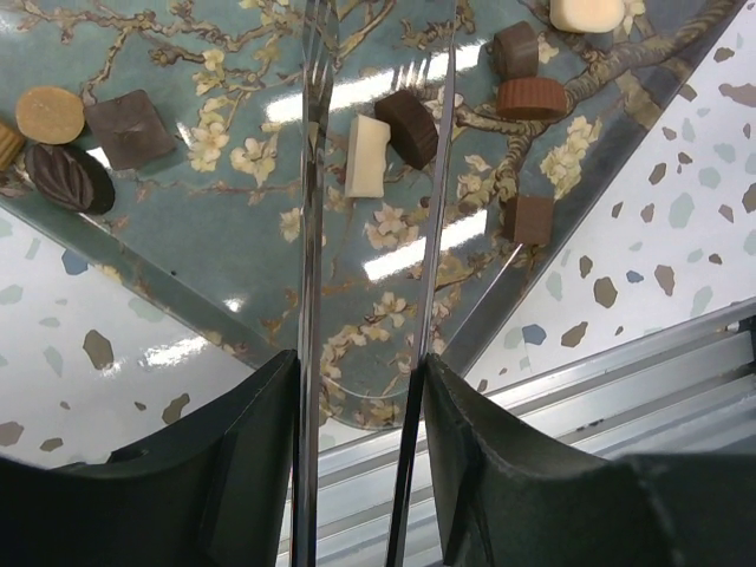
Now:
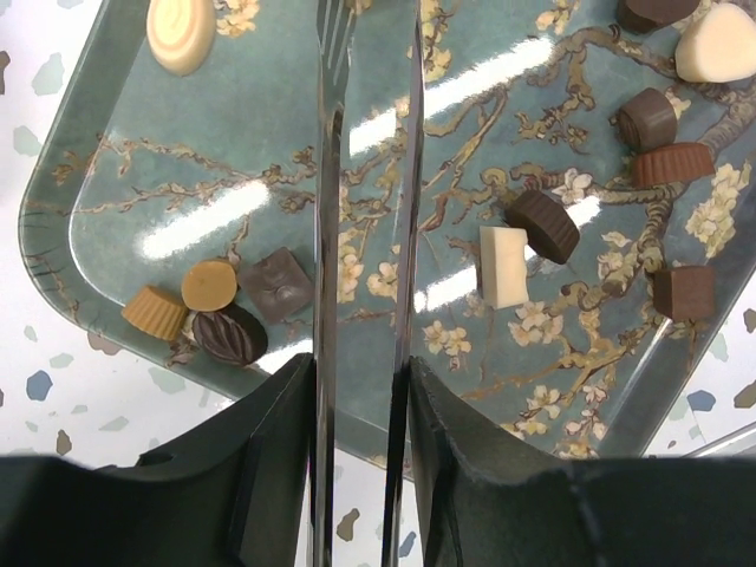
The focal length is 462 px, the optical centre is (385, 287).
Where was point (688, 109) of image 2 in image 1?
[555, 56]
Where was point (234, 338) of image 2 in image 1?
[73, 179]
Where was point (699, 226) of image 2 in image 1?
[552, 168]
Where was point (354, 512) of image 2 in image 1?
[185, 396]
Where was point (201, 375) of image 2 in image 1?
[30, 214]
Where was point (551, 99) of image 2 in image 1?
[435, 14]
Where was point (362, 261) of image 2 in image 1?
[228, 132]
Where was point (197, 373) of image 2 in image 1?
[26, 212]
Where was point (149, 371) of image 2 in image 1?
out of view
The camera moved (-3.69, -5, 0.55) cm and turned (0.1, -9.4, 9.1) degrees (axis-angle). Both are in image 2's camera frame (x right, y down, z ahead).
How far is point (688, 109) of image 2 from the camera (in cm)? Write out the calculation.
In image 1: (555, 56)
Lens distortion: small
With the camera's turn undone = (555, 56) rotated by (-0.1, 9.4, -9.1) degrees = (604, 9)
Parallax in y = 9 - 109 = -100 px
Pixels from centre = 9 - 287 = -278 px
Depth = (focal length * move down - pixels from centre * move ahead) / parallax = (462 * (-5) - (-278) * 0.55) / (-100) = (-2310 - (-152.9)) / (-100) = -2157.1 / (-100) = 21.6 cm
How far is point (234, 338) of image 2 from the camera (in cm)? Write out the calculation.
In image 1: (73, 179)
Lens distortion: small
With the camera's turn undone = (73, 179) rotated by (-0.1, 9.4, -9.1) degrees = (162, 230)
Parallax in y = 230 - 338 = -108 px
Pixels from centre = 230 - 287 = -57 px
Depth = (focal length * move down - pixels from centre * move ahead) / parallax = (462 * (-5) - (-57) * 0.55) / (-108) = (-2310 - (-31.35)) / (-108) = -2278.65 / (-108) = 21.1 cm
